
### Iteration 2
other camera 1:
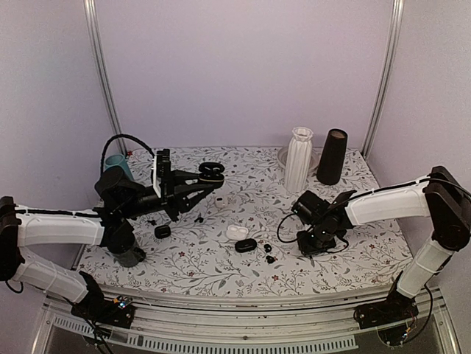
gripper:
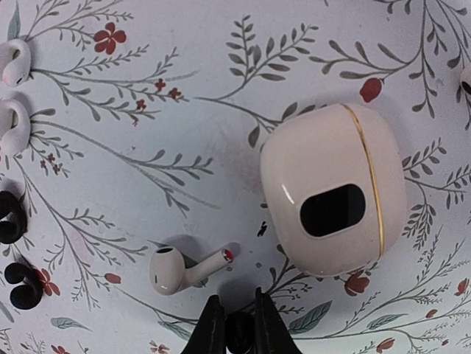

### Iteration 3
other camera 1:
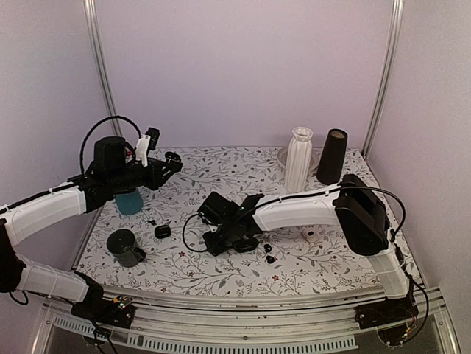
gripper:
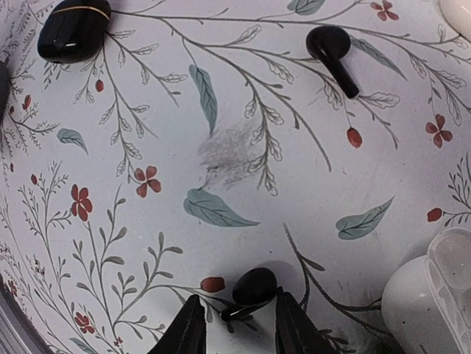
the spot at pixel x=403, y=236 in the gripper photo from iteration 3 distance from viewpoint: 0.09 m.
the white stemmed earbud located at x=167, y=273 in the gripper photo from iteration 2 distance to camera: 0.08 m.
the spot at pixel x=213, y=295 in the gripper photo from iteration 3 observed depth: 0.10 m.
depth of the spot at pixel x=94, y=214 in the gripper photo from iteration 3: 0.11 m.
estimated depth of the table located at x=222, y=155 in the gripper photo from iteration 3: 0.10 m.
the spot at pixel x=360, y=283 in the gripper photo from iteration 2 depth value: 0.09 m.
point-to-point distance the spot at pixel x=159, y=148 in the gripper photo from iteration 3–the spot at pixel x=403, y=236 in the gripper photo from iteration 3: 0.11 m.
